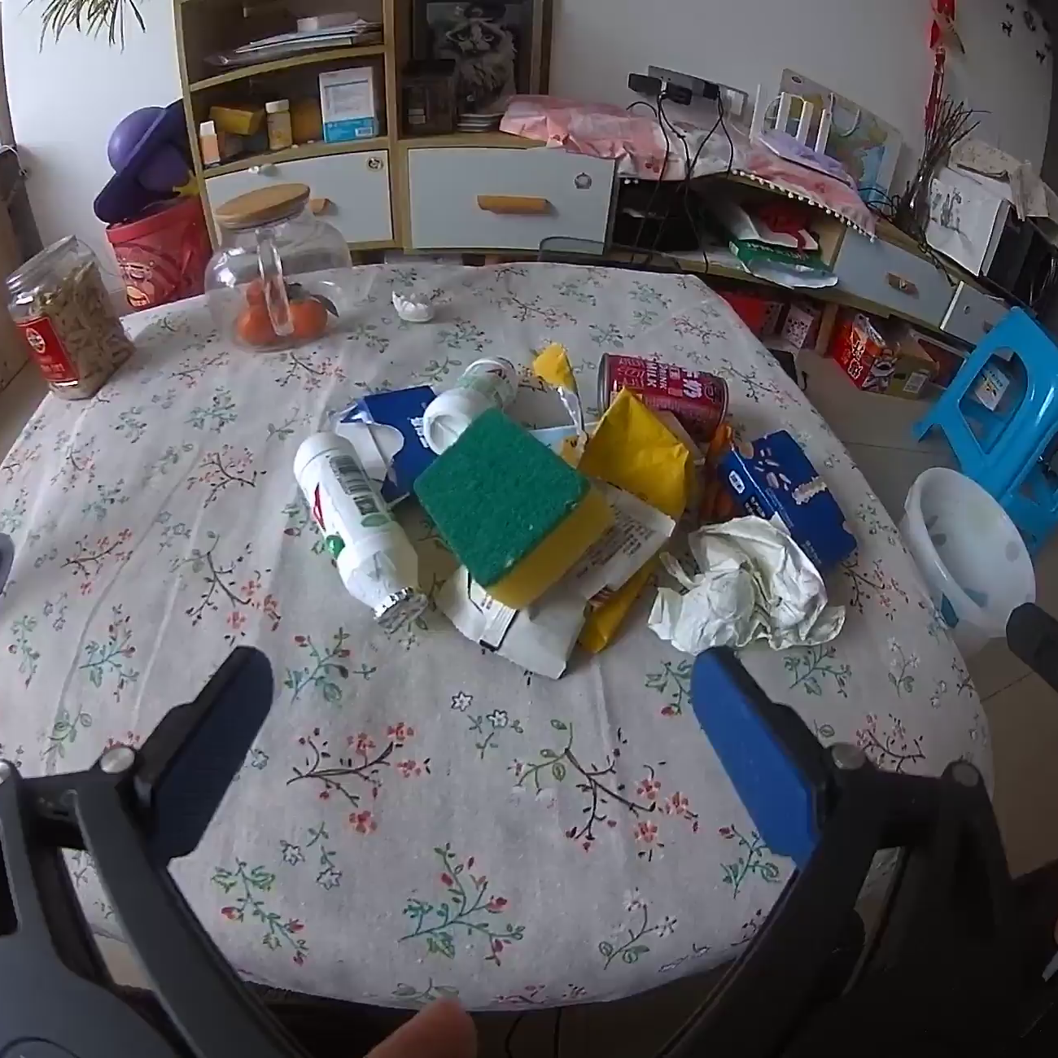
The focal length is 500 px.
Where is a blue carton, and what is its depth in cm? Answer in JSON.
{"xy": [771, 475], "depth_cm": 26.0}
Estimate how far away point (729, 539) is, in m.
0.24
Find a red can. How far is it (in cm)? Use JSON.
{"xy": [694, 395], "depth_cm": 29.5}
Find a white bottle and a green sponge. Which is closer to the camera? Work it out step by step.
White bottle: at (369, 545), depth ≈ 22.6 cm
Green sponge: at (509, 504), depth ≈ 20.5 cm
Depths: 20.5 < 22.6
Answer: green sponge
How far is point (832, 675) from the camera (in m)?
0.21
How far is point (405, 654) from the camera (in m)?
0.23
